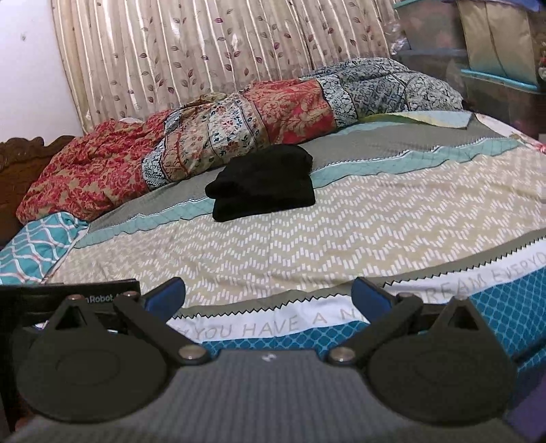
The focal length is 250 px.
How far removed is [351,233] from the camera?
0.338 meters

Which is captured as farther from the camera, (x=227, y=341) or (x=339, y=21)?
(x=339, y=21)

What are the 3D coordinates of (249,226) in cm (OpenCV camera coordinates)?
(-3.1, 1.5, 45.5)

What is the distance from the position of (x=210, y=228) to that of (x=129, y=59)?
1.286m

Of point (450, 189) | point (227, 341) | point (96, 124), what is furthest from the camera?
point (96, 124)

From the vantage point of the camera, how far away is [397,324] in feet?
0.219

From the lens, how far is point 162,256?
0.445 m

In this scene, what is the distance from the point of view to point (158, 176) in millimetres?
754

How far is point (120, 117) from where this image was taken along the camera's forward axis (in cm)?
124.8

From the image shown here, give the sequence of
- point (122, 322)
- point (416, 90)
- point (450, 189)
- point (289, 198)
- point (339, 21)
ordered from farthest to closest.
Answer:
point (339, 21) > point (416, 90) > point (289, 198) > point (450, 189) > point (122, 322)

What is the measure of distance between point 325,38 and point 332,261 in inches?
51.19

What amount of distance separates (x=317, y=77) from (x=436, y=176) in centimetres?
59.5

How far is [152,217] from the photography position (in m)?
0.623

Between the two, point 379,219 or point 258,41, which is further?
point 258,41

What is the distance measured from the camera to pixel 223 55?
1.122 m

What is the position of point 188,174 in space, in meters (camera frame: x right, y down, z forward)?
(-0.247, -0.136, 0.765)

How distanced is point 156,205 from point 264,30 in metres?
1.060

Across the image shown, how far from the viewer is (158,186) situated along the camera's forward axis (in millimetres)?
766

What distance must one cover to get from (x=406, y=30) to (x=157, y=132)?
1354mm

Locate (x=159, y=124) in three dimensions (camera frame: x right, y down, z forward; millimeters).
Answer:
(-463, -403, 974)

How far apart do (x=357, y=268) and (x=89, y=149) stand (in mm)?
1182

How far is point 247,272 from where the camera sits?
350 millimetres

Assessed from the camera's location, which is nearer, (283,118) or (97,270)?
(97,270)
